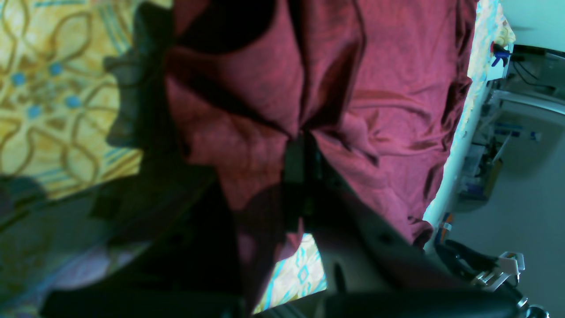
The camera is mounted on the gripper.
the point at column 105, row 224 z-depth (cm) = 8
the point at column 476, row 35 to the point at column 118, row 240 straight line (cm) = 69
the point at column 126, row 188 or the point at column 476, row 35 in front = point at column 126, row 188
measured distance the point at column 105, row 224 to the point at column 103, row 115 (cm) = 4
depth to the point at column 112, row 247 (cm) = 8
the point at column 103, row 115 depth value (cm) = 7
